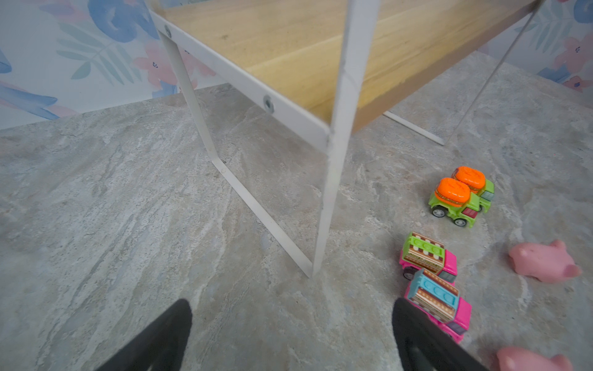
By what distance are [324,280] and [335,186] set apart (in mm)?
129

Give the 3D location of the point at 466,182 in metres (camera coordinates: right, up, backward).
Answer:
(0.197, 0.007, -0.234)

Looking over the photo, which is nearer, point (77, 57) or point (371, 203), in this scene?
point (371, 203)

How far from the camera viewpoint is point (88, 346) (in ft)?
0.565

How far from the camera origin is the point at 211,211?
0.251 meters

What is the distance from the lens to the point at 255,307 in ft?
0.620

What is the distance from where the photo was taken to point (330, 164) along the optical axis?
90 millimetres

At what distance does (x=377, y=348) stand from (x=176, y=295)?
183 millimetres

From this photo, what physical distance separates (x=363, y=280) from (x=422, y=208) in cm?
11.9

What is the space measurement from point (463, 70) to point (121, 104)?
74.5 centimetres

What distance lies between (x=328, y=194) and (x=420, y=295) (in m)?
0.126

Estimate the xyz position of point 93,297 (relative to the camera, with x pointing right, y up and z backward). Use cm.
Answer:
(-18.7, -9.5, -19.5)

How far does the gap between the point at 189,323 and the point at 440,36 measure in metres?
0.207

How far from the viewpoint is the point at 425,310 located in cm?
16.8

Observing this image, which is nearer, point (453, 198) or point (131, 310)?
point (131, 310)

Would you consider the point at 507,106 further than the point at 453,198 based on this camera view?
Yes

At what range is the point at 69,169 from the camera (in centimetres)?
29.5

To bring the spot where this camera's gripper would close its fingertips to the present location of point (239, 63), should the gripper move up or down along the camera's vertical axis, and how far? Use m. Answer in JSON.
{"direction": "up", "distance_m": 0.113}

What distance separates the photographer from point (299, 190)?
0.269 meters

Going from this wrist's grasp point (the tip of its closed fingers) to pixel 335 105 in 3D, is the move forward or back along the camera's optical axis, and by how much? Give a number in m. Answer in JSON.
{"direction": "back", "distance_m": 0.025}

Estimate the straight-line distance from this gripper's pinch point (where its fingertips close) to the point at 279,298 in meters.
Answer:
0.109

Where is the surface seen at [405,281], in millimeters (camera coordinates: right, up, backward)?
(110, -84, -202)

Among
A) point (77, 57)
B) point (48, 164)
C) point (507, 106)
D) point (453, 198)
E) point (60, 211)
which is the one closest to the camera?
point (453, 198)

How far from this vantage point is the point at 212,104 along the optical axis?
0.392m

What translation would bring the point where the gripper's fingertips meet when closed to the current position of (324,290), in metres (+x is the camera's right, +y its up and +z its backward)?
(0.031, -0.039, -0.103)

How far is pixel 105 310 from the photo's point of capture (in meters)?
0.188

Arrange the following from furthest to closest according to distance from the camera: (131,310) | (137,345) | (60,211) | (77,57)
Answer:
(77,57)
(60,211)
(131,310)
(137,345)
